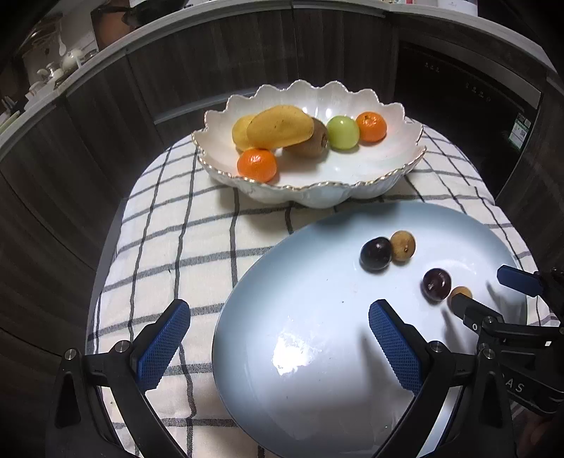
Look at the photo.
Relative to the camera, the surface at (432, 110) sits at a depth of 20 inches.
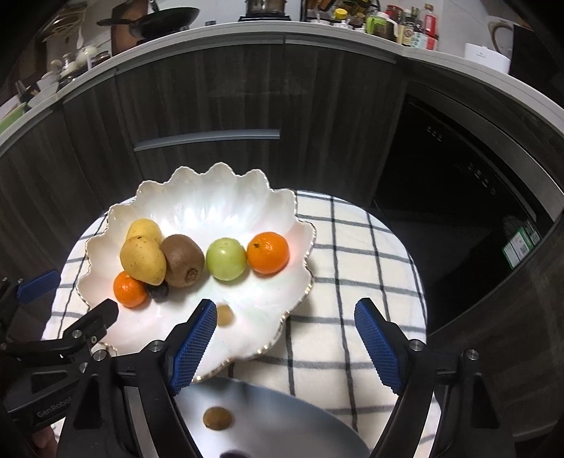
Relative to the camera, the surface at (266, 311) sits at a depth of 9 inches.
